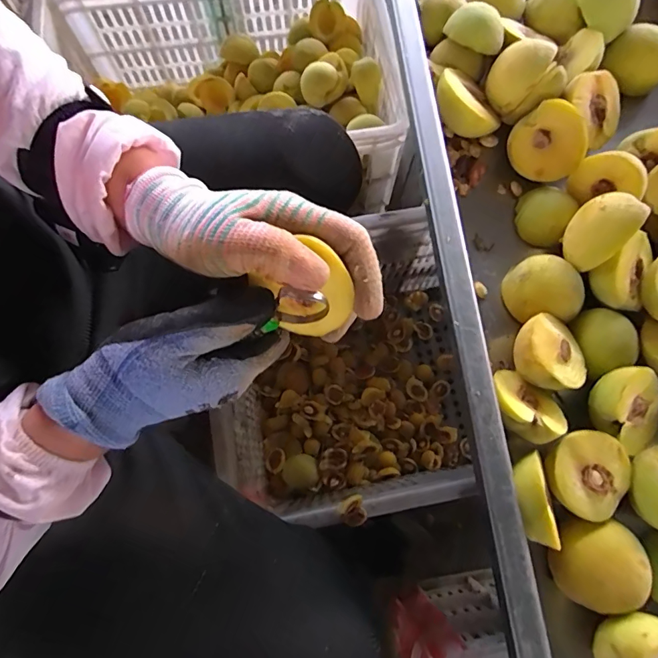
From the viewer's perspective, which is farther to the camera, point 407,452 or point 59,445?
point 407,452

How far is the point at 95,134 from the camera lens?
24.3cm

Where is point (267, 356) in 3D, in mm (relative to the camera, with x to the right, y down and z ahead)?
(-37, 17, 254)

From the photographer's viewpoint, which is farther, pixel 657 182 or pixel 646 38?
pixel 646 38

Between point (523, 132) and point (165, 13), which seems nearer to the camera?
point (523, 132)

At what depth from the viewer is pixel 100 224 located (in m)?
0.256

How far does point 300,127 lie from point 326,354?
381 millimetres

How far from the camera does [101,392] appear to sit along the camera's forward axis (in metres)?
0.228

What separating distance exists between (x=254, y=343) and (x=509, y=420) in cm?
19.5

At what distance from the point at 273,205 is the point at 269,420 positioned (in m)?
0.518

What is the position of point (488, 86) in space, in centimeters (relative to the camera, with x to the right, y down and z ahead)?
(15.4, -23.2, 41.0)

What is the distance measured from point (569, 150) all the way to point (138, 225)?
14.53 inches

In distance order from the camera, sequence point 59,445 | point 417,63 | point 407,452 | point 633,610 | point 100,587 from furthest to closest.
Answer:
point 407,452 → point 417,63 → point 100,587 → point 633,610 → point 59,445

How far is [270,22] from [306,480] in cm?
78.8

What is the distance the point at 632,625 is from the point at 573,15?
21.20 inches

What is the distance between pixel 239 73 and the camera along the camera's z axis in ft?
2.415

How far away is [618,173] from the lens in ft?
1.198

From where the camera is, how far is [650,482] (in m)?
0.303

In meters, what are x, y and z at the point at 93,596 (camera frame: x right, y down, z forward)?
(-0.189, 0.215, 0.331)

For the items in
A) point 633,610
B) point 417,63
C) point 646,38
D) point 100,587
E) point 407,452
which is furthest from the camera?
point 407,452

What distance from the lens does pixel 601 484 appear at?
30.3 cm

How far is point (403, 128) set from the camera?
0.595 metres

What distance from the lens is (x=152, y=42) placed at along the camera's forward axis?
2.492 feet
